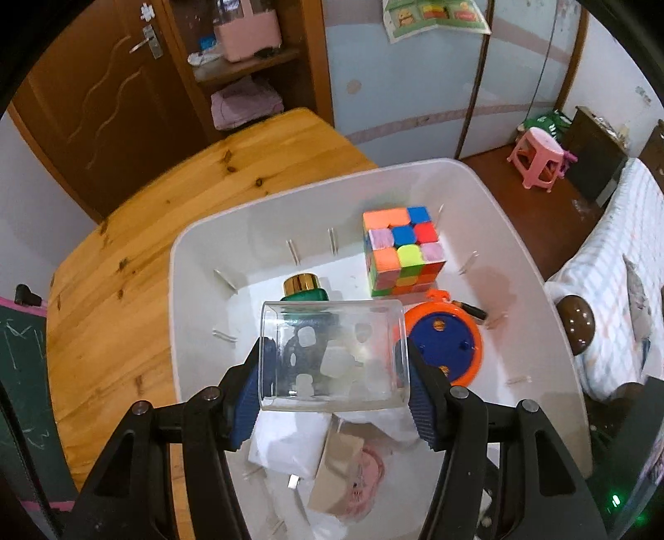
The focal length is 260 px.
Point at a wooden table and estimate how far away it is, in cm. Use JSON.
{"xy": [125, 291], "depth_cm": 26.2}
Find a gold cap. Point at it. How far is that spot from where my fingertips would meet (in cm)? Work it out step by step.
Where the fingertips would meet: pixel (332, 344), depth ≈ 13.1 cm
Gold cap: pixel (301, 285), depth ≈ 20.3 cm
Forward = object depth - fingertip depth = 20.3 - 13.1 = 7.2 cm
Right of the fingertips ≈ -2.4 cm
Down from the fingertips ≈ -2.8 cm
Total distance = √(forward² + right² + down²) = √(7.2² + (-2.4)² + (-2.8)²) = 8.1 cm
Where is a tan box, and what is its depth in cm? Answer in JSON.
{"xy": [338, 470], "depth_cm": 12.4}
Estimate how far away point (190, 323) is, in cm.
16.1
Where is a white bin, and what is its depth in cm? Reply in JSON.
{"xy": [515, 254], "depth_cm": 15.1}
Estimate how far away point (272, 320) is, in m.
0.104
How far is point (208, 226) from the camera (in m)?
0.177
